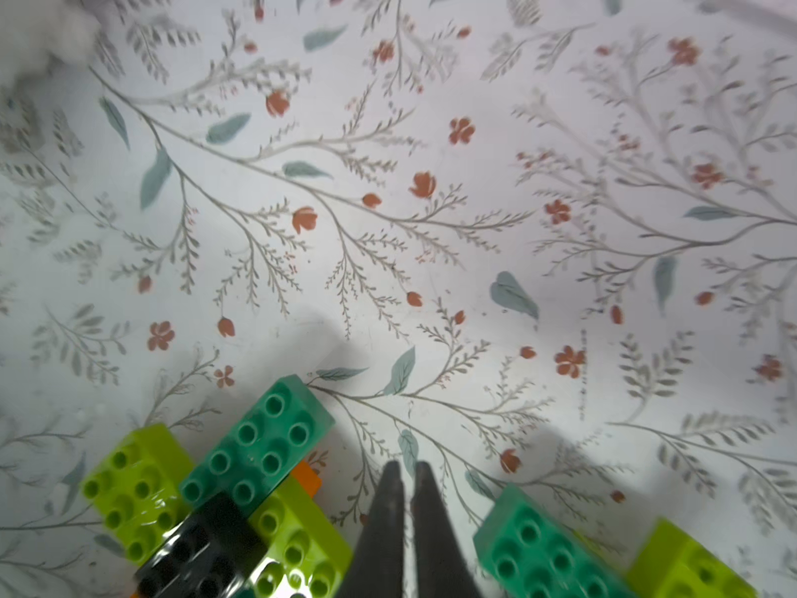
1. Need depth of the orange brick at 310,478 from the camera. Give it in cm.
17.8
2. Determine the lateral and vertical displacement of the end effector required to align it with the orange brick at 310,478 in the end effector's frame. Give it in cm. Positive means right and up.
(-5.3, -7.5)
